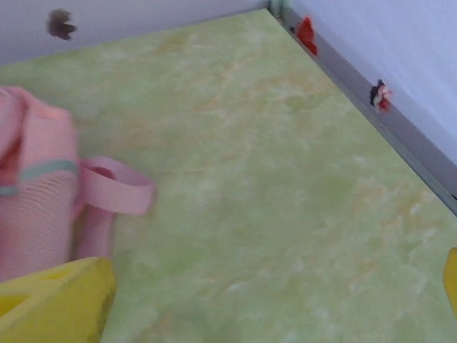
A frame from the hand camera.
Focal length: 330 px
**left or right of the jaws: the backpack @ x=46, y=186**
left

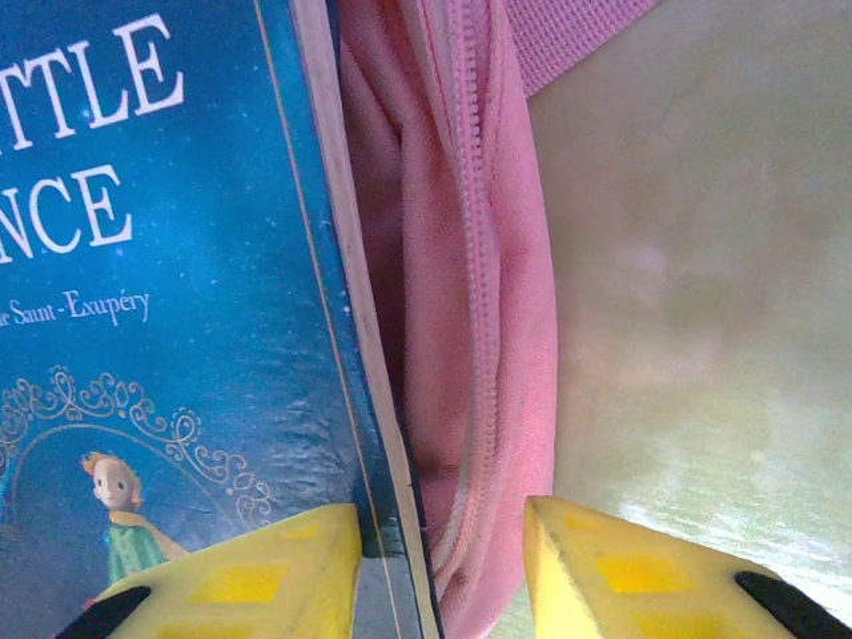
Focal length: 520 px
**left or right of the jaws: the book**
left

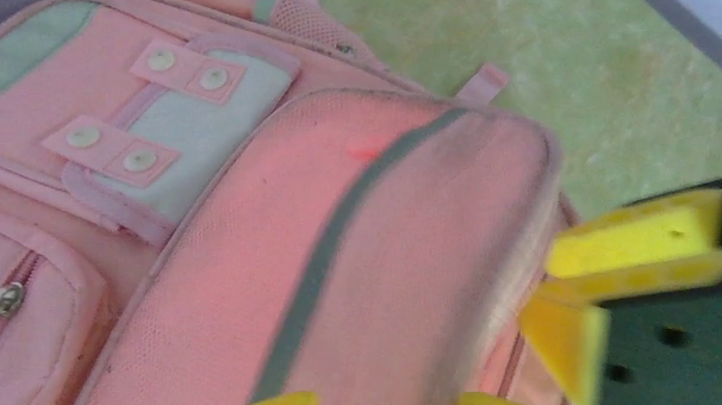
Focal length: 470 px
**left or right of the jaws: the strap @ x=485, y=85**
right

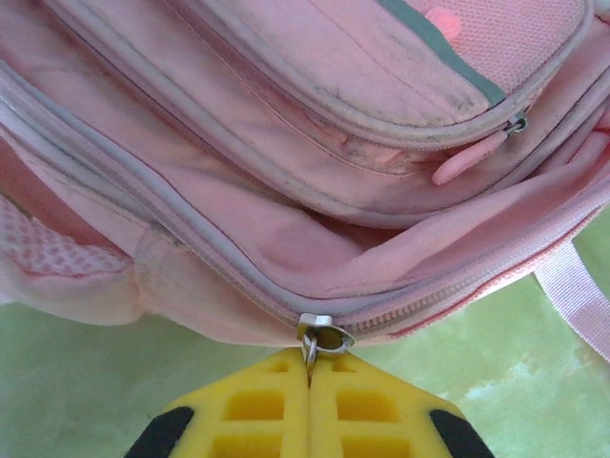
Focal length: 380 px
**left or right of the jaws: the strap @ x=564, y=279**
right

